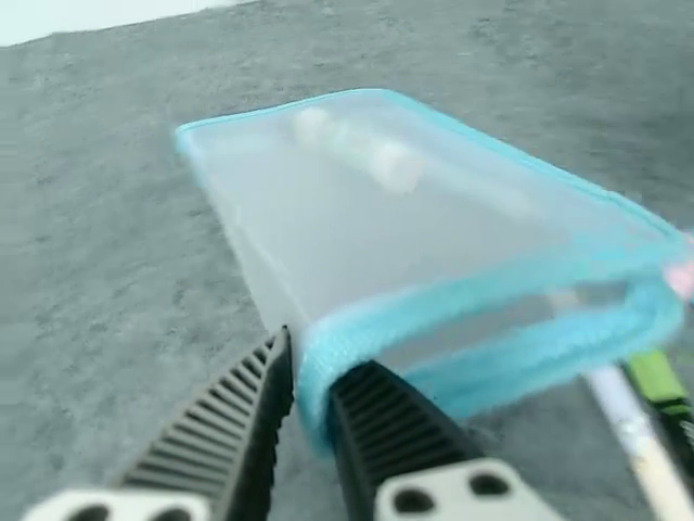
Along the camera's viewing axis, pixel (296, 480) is 0.19 metres out.
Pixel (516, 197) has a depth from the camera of 0.21 metres.
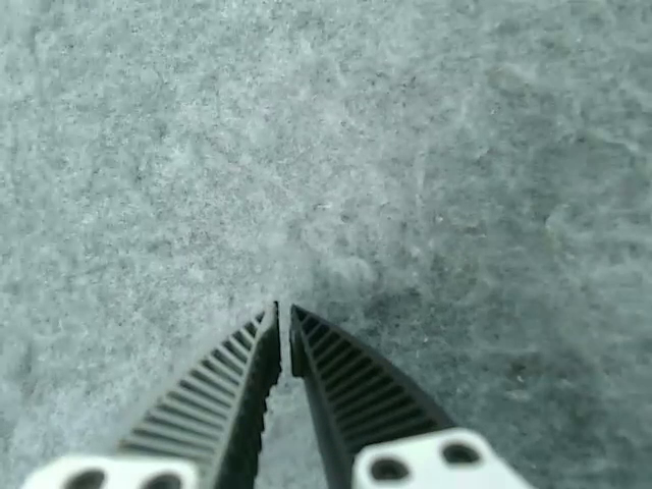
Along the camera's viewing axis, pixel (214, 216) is 0.17 metres out.
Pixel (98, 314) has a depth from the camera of 0.16 metres.
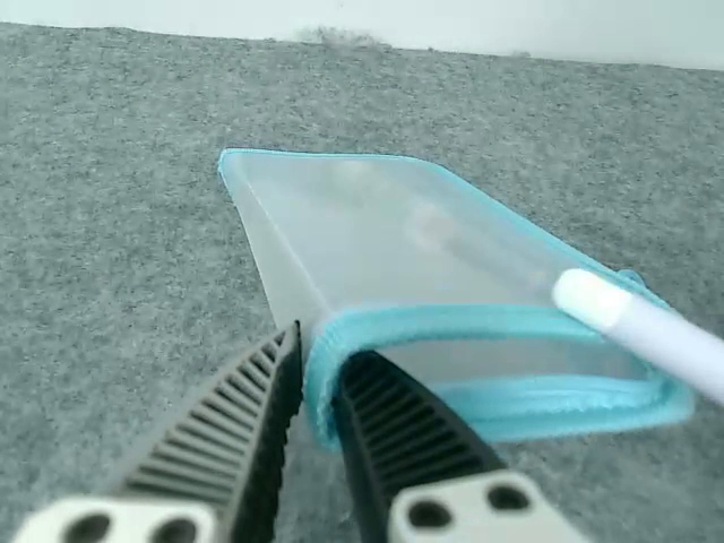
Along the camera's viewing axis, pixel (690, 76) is 0.43 metres out.
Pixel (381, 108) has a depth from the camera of 0.36 metres.
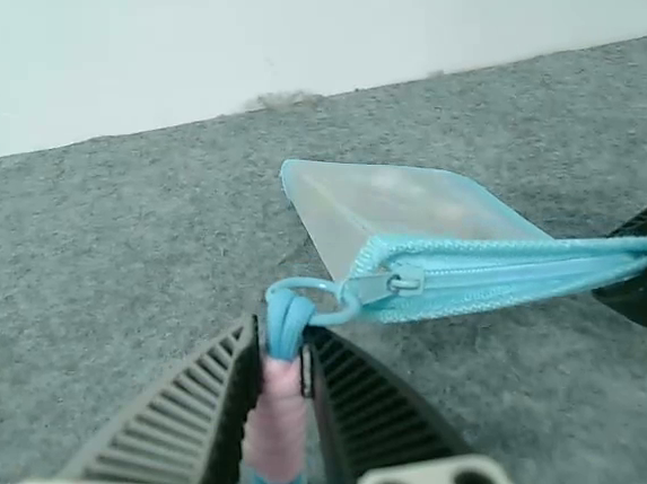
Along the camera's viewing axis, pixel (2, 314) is 0.30 metres out.
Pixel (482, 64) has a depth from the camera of 0.47 metres.
